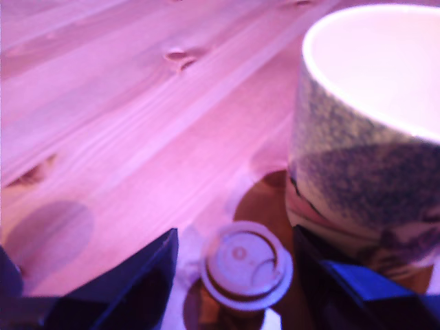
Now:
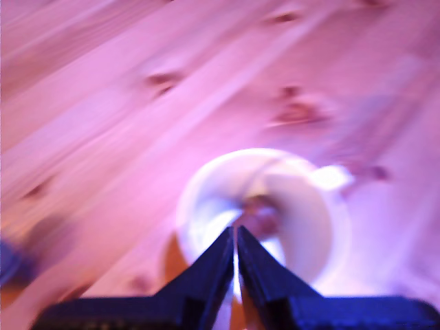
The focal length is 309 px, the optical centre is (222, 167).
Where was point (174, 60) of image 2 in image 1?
[192, 40]
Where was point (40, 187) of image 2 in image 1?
[35, 170]
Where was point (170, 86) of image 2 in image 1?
[193, 60]
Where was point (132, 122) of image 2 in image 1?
[154, 93]
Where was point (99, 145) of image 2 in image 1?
[115, 118]
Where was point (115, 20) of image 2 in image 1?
[119, 17]
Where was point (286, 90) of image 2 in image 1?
hidden
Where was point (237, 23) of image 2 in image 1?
[253, 9]
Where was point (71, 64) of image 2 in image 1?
[72, 52]
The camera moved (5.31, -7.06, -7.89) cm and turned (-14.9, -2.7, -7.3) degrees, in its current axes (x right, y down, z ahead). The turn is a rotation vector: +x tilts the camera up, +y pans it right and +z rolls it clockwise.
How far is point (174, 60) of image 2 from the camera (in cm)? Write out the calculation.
In image 1: (192, 40)
Lens distortion: small
Without the rotation = (192, 40) rotated by (14.9, 2.7, 7.3) degrees = (228, -70)
Disparity in y = -70 - 60 = -130 px
Pixels from centre = -70 - 167 = -237 px
Depth = (focal length * move down - pixels from centre * move ahead) / disparity = (309 * (-7.06) - (-237) * (-7.89)) / (-130) = (-2181.54 - 1869.93) / (-130) = -4051.47 / (-130) = 31.2 cm
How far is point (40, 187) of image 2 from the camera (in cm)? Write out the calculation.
In image 1: (35, 170)
Lens distortion: small
Without the rotation = (35, 170) rotated by (14.9, 2.7, 7.3) degrees = (53, 66)
Disparity in y = 66 - 187 = -121 px
Pixels from centre = 66 - 167 = -101 px
Depth = (focal length * move down - pixels from centre * move ahead) / disparity = (309 * (-7.06) - (-101) * (-7.89)) / (-121) = (-2181.54 - 796.89) / (-121) = -2978.43 / (-121) = 24.6 cm
